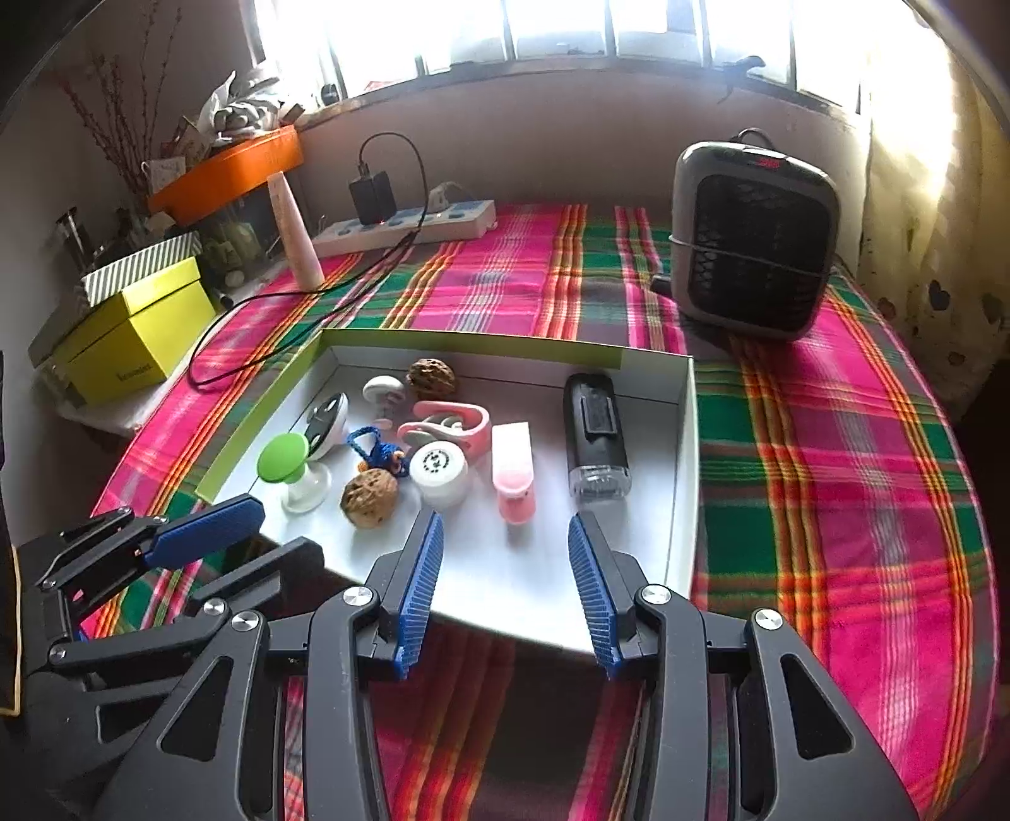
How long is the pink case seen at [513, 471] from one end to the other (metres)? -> Estimated 0.048 metres.
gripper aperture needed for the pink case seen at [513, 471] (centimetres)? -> 1.7 centimetres
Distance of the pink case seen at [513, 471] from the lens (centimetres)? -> It's about 16.4 centimetres away.
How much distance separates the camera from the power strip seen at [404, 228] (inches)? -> Looks like 16.3 inches.
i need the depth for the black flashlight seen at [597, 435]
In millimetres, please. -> I'd say 172 millimetres.
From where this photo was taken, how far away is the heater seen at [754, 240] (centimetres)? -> It's roughly 18.4 centimetres from the lens.
